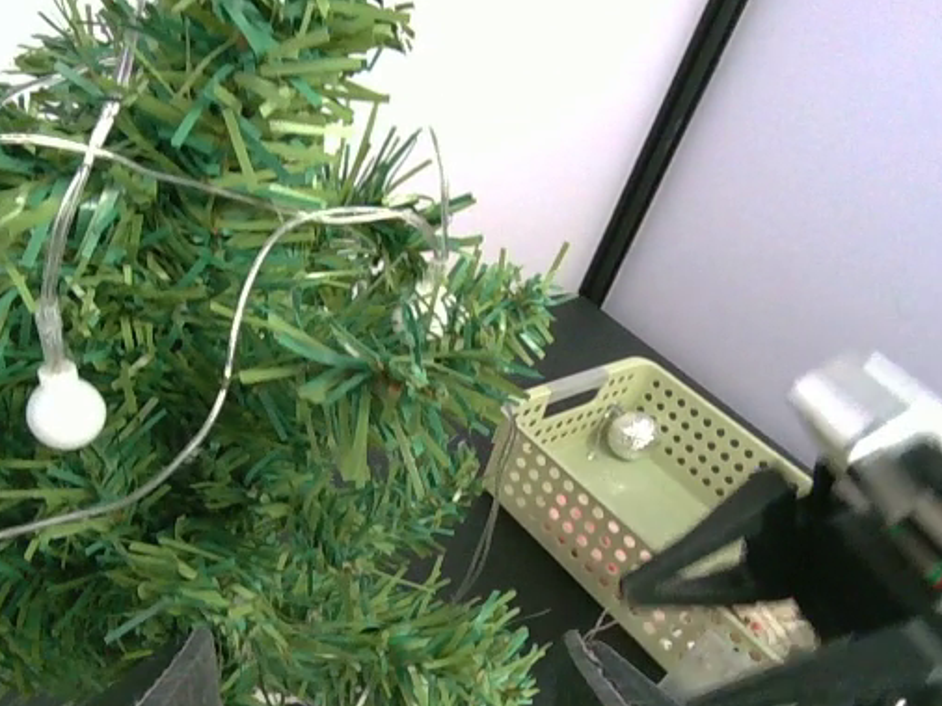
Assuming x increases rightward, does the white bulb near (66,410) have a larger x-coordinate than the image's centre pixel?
No
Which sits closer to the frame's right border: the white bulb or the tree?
The tree
